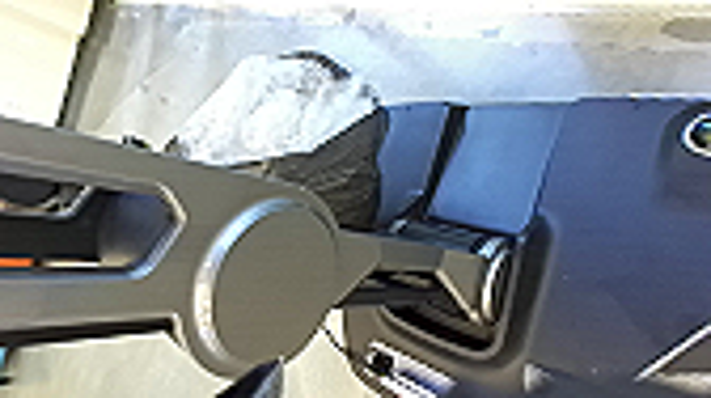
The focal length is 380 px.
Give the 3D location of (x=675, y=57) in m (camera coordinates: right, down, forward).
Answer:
(0.607, -0.269, 0.723)

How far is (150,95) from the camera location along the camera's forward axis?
2249mm

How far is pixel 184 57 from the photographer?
2061mm

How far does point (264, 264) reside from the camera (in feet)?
0.81

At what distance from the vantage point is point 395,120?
76.7cm

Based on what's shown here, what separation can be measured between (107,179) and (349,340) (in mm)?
536

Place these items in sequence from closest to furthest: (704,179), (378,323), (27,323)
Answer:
(27,323)
(704,179)
(378,323)

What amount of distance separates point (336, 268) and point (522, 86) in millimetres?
789

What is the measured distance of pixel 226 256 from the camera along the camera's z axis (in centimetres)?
22.8

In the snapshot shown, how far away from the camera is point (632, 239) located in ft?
1.57

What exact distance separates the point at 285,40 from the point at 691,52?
126.8 centimetres

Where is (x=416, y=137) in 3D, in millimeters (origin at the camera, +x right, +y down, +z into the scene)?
(121, -119, 740)

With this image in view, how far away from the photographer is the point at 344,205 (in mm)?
520

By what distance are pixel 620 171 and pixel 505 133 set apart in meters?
0.18

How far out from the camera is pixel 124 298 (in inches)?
7.93

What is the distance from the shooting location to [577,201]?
20.27 inches

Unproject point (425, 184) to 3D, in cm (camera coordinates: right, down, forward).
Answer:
(13.2, -2.8, 71.4)

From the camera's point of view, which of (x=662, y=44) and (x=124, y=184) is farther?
(x=662, y=44)

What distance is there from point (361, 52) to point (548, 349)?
3.408 ft

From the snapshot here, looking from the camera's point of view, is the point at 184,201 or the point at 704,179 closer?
the point at 184,201

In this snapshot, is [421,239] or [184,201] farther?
[421,239]

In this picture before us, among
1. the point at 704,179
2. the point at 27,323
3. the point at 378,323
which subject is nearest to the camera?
the point at 27,323

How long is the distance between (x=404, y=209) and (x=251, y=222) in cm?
50.1
